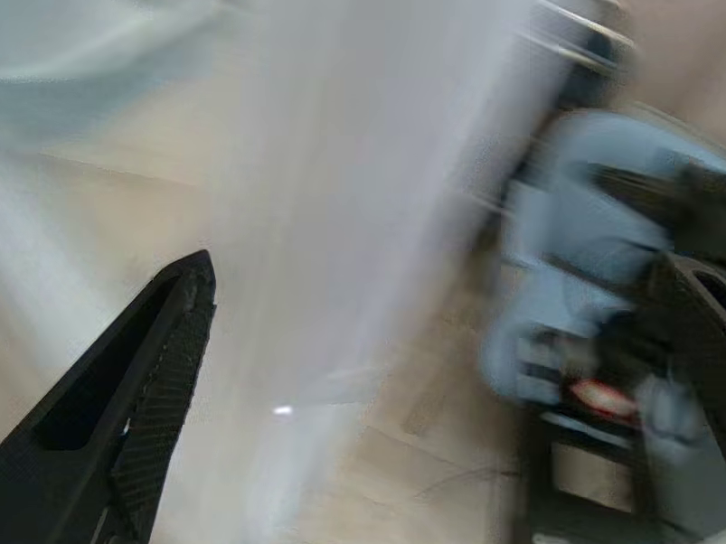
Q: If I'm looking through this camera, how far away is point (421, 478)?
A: 138.8 centimetres or so.
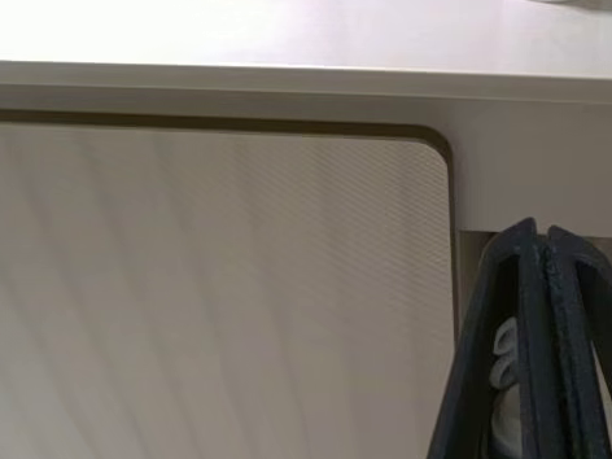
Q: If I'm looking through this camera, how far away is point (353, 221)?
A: 48.8 centimetres or so.
